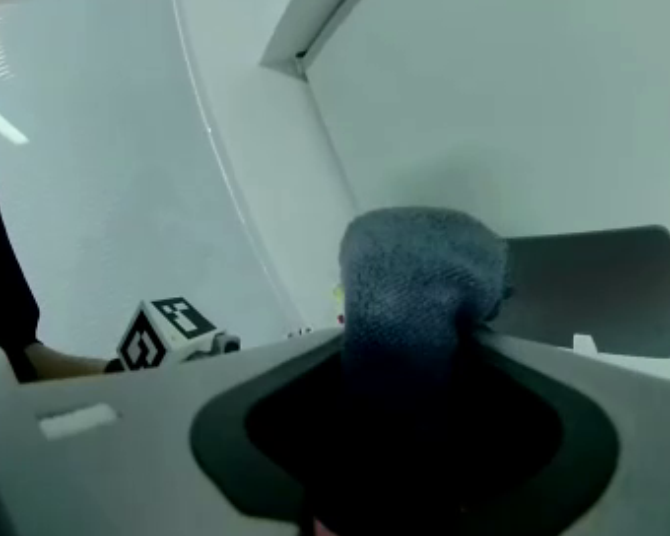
Query: Who's closer to the camera, the spot at (x=192, y=203) or the spot at (x=436, y=54)? Answer in JSON.
Result: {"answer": "spot at (x=436, y=54)"}
Query: The spot at (x=617, y=243) or the spot at (x=276, y=316), which one's closer? Answer in JSON.
Result: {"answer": "spot at (x=617, y=243)"}
Query: distance camera the spot at (x=637, y=286)
(in inches) A rough figure will do. Answer in JSON.
Result: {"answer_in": 11}
Query: From this vantage point, how far off is the spot at (x=661, y=241) in inches? A rough figure will do. Answer in JSON.
Result: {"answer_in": 9}
Query: What is the distance between the camera and the spot at (x=552, y=298) in inches? A rough figure will do. Answer in JSON.
Result: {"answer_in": 16}
Query: What's the 3D distance the spot at (x=192, y=203) to the spot at (x=276, y=316) in inches? A rough figure will do. Answer in JSON.
Result: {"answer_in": 19}
